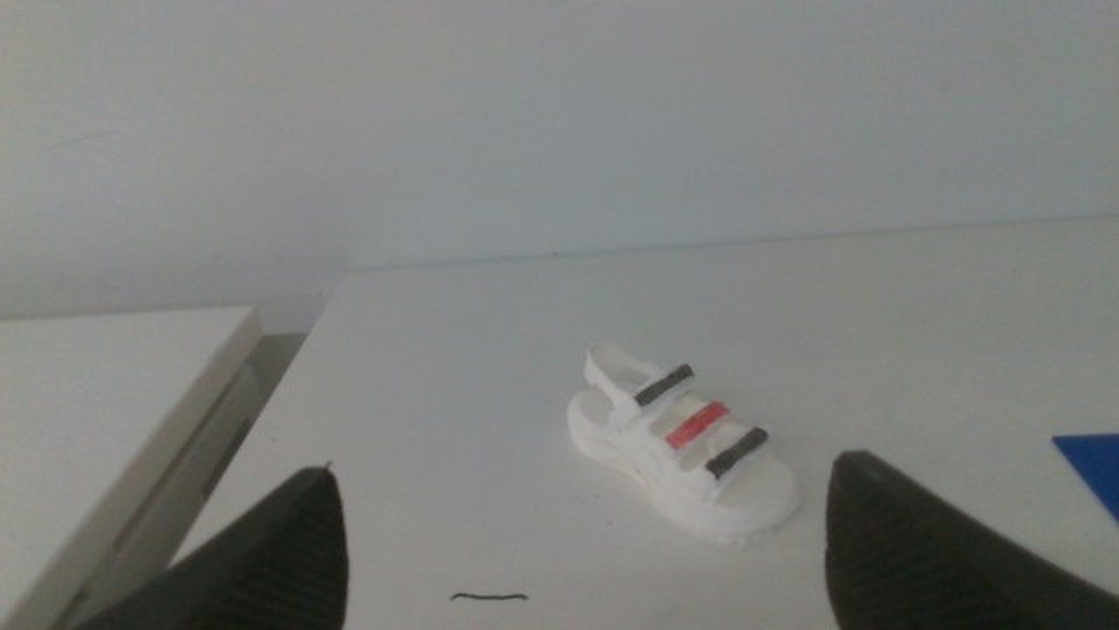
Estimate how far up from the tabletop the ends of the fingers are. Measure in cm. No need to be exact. 17
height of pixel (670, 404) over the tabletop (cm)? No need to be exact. 4
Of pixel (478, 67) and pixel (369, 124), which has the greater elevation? pixel (478, 67)
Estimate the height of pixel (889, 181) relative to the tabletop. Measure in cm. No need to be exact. 4
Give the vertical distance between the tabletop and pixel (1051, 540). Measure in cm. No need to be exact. 0
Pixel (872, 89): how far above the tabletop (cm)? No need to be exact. 11
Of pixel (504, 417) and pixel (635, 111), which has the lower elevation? pixel (504, 417)
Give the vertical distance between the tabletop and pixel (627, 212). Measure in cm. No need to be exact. 3
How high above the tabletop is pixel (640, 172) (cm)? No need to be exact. 6
